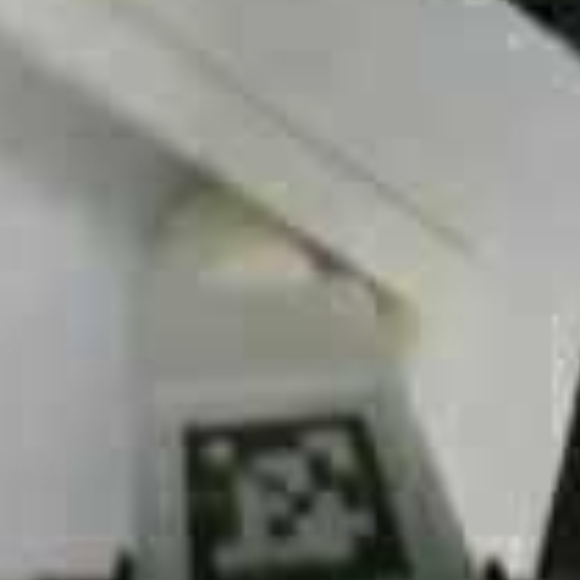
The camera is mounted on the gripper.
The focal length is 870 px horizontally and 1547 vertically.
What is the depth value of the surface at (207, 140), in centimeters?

It's about 11.5 centimeters away.

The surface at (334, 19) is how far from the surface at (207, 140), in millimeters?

About 19 millimeters apart.

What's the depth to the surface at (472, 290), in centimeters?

The camera is 12.7 centimeters from the surface at (472, 290).

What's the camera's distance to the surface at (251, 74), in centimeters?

Estimated at 11.4 centimeters.

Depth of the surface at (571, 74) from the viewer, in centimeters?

I'd estimate 12.6 centimeters.

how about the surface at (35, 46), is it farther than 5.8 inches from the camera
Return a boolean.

false

